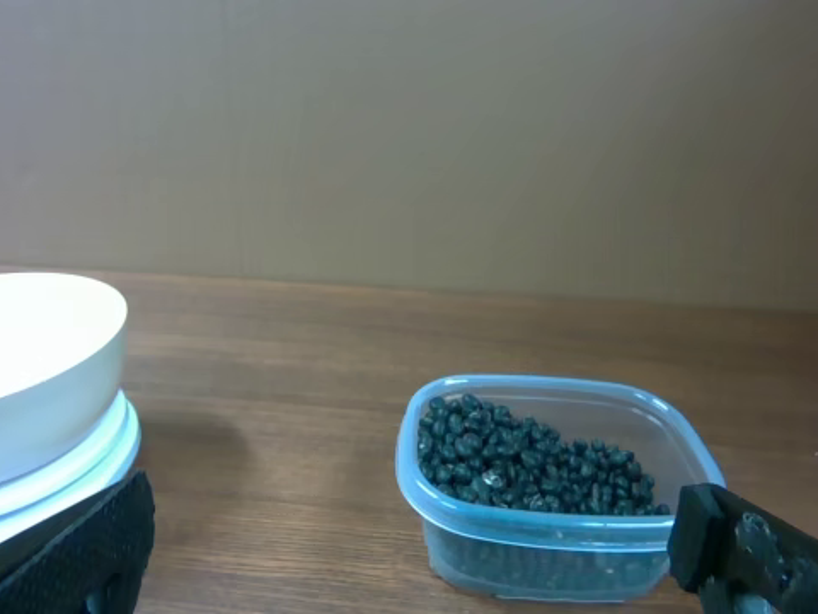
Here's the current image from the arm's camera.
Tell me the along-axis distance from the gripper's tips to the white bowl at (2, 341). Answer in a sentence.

Looking down the gripper's axis, the fingertips are behind the white bowl at (2, 341) by 0.25 meters.

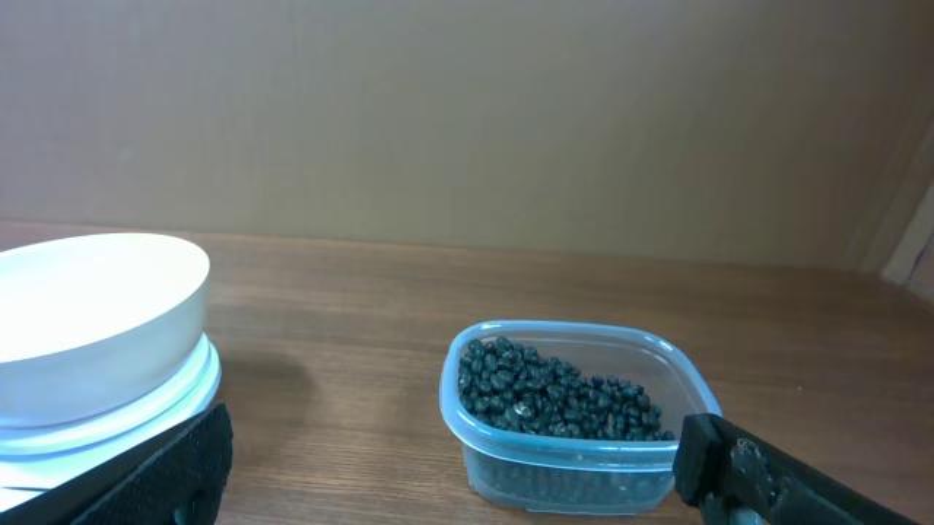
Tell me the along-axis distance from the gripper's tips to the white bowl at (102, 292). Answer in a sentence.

Looking down the gripper's axis, the fingertips are behind the white bowl at (102, 292) by 0.25 meters.

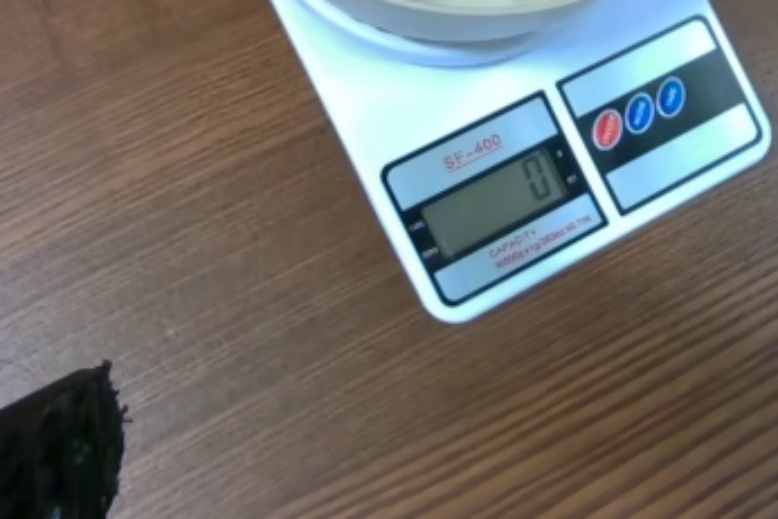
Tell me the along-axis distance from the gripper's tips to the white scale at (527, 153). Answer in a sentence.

Looking down the gripper's axis, the fingertips are behind the white scale at (527, 153) by 0.17 meters.

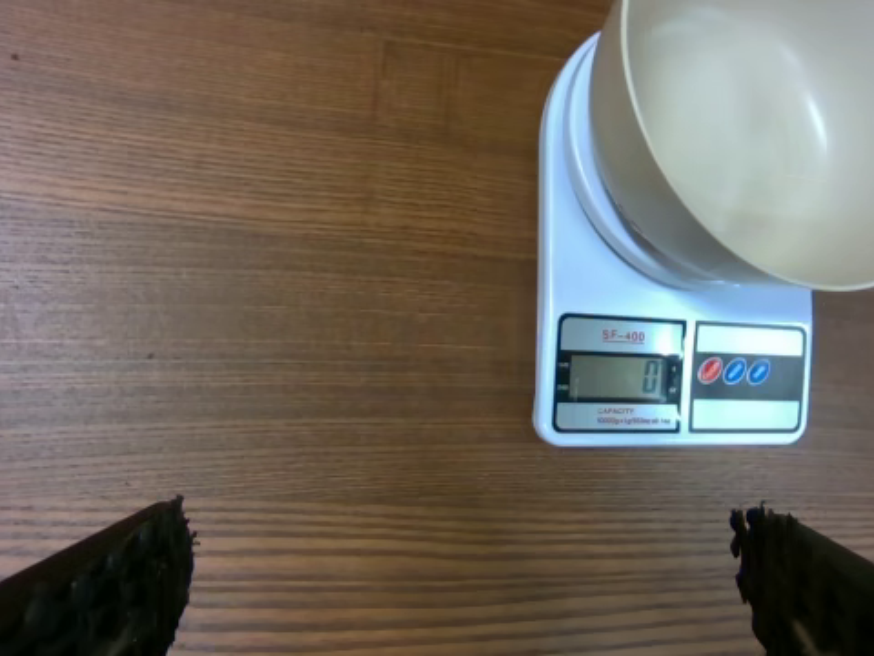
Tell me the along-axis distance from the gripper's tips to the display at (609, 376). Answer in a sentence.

Looking down the gripper's axis, the fingertips are behind the display at (609, 376) by 0.17 meters.

